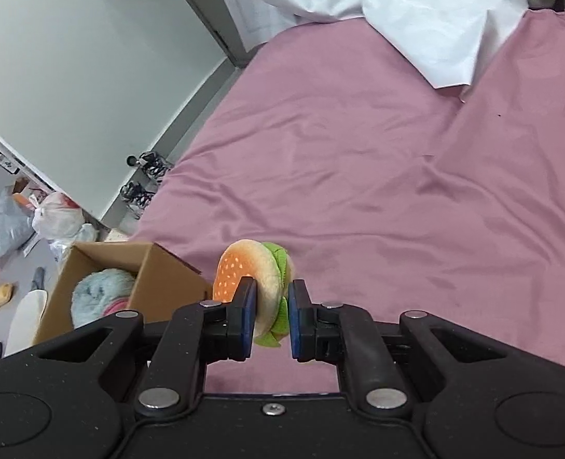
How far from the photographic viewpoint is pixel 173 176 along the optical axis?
53.7 cm

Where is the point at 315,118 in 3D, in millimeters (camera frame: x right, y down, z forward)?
(40, -132, 449)

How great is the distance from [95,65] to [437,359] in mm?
1487

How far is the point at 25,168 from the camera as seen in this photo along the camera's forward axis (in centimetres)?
132.9

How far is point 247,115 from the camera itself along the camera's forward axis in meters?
0.524

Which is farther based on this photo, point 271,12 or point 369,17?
point 271,12

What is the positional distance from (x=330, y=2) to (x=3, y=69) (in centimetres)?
111.8

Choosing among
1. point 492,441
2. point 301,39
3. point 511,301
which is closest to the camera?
point 492,441

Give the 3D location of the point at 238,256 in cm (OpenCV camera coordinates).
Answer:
(-1.7, 1.1, 15.0)

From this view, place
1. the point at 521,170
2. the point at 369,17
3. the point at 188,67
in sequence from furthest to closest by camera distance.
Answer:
the point at 188,67 > the point at 369,17 > the point at 521,170

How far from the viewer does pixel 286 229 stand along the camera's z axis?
381mm

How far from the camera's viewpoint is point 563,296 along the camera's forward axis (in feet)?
0.694

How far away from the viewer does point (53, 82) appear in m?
1.119

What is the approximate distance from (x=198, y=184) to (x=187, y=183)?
2.4 cm

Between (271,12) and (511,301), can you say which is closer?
(511,301)

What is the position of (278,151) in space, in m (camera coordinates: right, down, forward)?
(-0.004, -0.092, 0.452)

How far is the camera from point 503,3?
35.0 centimetres

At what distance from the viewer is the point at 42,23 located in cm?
101.2

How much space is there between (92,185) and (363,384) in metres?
1.491

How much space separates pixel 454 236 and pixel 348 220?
0.099 metres

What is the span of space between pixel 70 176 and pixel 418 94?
50.62 inches

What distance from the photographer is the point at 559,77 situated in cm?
29.0

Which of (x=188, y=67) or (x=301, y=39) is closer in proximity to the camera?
(x=301, y=39)
